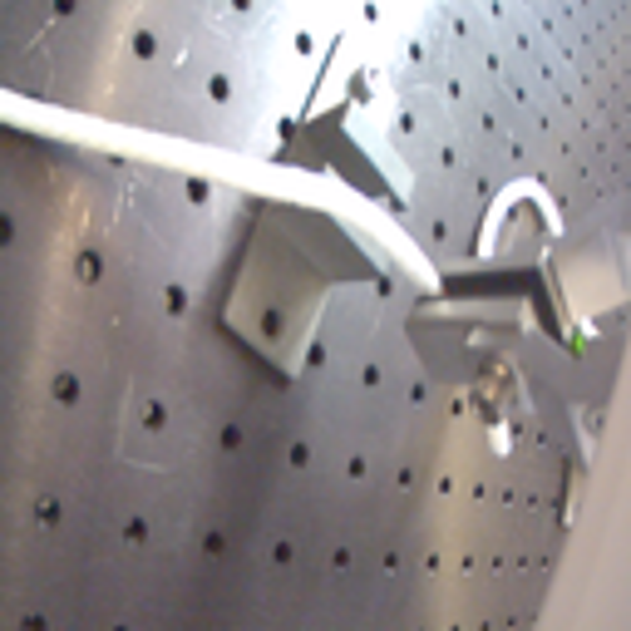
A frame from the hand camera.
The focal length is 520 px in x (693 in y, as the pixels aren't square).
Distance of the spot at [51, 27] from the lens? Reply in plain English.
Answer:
The distance from the camera to the spot at [51, 27] is 4.5 in.
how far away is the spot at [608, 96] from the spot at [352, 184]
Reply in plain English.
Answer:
Measured point to point, the spot at [352, 184] and the spot at [608, 96] are 10.4 in apart.
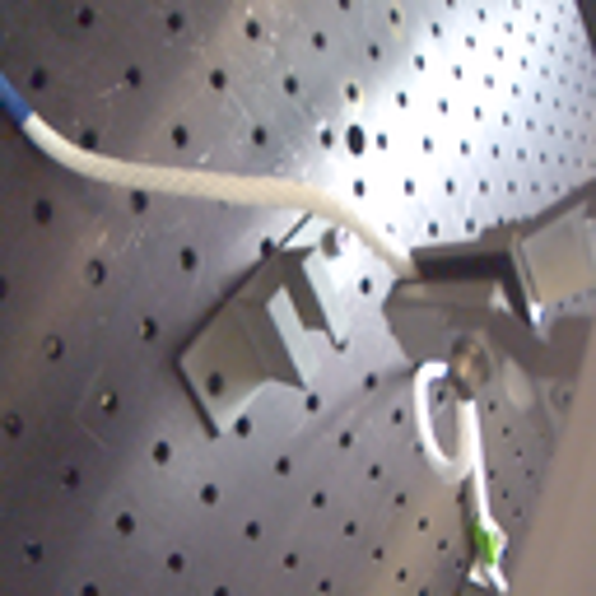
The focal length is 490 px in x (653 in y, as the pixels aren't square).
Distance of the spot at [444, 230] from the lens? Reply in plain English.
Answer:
The distance from the camera to the spot at [444, 230] is 10.3 in.
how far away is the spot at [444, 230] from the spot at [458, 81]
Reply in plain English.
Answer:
Measured point to point, the spot at [458, 81] and the spot at [444, 230] are 2.8 in apart.
